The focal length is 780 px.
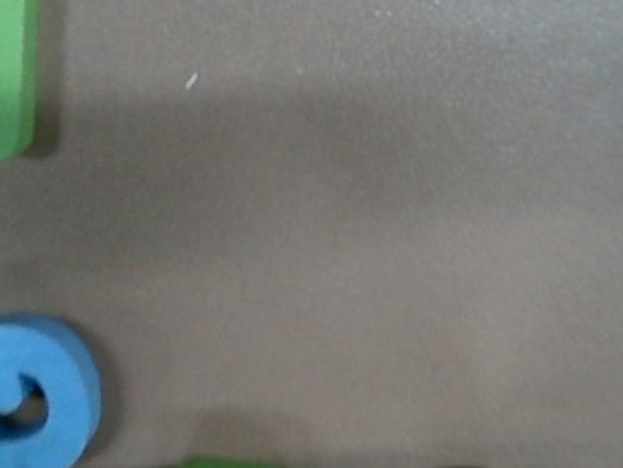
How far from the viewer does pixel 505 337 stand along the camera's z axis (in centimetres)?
14.5

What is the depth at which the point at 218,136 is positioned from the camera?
5.36 inches

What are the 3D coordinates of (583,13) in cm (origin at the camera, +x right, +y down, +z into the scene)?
(4.7, -3.8, 13.2)

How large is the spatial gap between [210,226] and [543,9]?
6.9 centimetres

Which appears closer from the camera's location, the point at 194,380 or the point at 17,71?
the point at 17,71

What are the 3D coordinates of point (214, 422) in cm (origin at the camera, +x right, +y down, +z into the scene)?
(-1.8, 3.6, 14.8)

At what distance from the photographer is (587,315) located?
14.4 cm

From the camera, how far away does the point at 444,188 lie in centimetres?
13.9

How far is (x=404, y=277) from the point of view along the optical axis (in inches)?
5.60

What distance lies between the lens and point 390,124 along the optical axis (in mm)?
136

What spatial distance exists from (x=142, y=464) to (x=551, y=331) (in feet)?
0.267

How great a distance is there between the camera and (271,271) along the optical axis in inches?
5.58

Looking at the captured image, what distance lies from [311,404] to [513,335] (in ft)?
0.130

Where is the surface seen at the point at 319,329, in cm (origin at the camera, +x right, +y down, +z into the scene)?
(0.1, 1.8, 14.4)

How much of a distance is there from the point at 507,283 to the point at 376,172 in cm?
3.2

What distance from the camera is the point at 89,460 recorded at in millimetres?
150

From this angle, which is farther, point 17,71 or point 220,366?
point 220,366

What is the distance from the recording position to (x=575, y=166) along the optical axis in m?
0.138

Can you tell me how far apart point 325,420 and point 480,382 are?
3.0 cm
